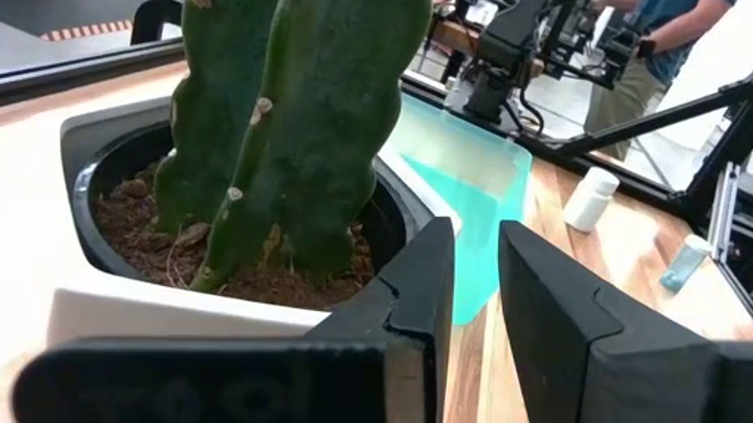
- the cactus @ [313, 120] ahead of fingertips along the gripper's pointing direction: 0.043 meters
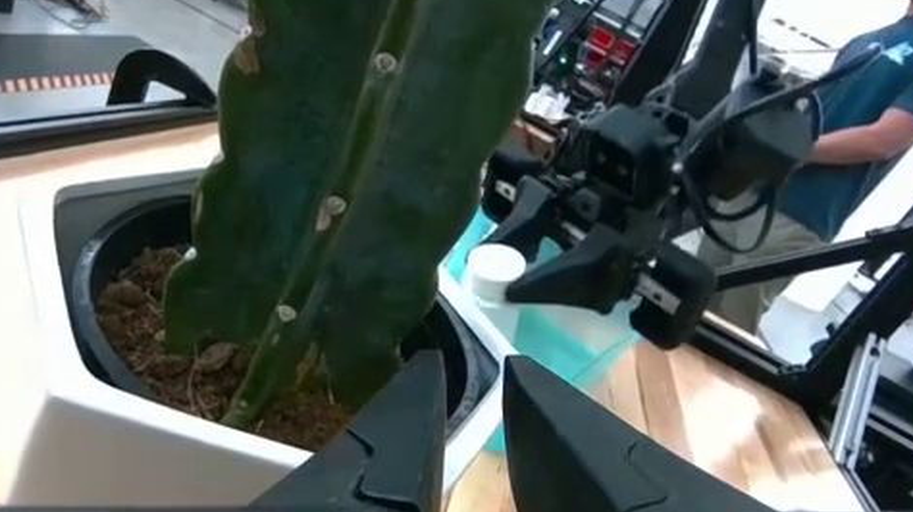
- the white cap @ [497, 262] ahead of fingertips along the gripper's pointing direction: 0.272 meters
